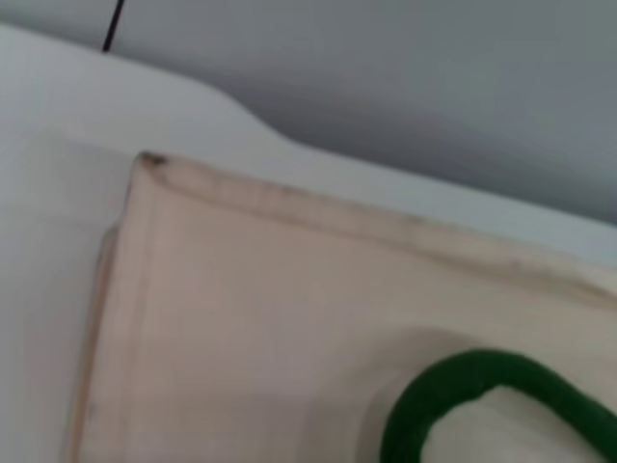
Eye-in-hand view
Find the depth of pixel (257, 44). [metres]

0.314 m

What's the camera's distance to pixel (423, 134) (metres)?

0.362 m

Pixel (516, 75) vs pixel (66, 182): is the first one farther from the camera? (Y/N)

Y

